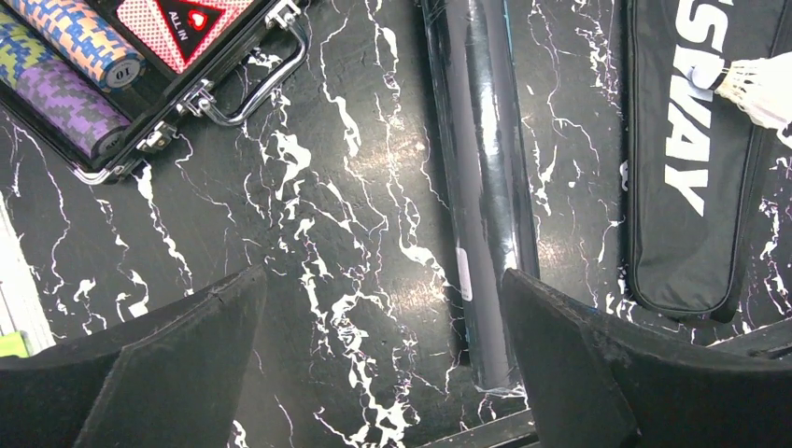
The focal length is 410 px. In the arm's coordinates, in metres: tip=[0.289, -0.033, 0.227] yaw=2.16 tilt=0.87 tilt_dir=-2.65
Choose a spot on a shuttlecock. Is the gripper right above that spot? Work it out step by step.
Shuttlecock: at (752, 83)
Spot straight below the gripper: (359, 244)
Error right in the picture ≈ 0.339 m
Error up in the picture ≈ 0.142 m
Picture right, in the arm's axes = (cos(yaw), sin(yaw)) = (cos(2.16), sin(2.16)) = (-0.556, 0.831)
Picture up, in the arm's axes = (-sin(yaw), cos(yaw)) = (-0.831, -0.556)
Move = error right × picture right + error up × picture up = 0.339 × (-0.556, 0.831) + 0.142 × (-0.831, -0.556) = (-0.306, 0.203) m
Target = tip + move = (0.289, -0.033) + (-0.306, 0.203) = (-0.017, 0.170) m
Length of the move = √((-0.306)² + 0.203²) = 0.367 m
Lined up (within 0.02 m)? 0.367 ≥ 0.02, so no
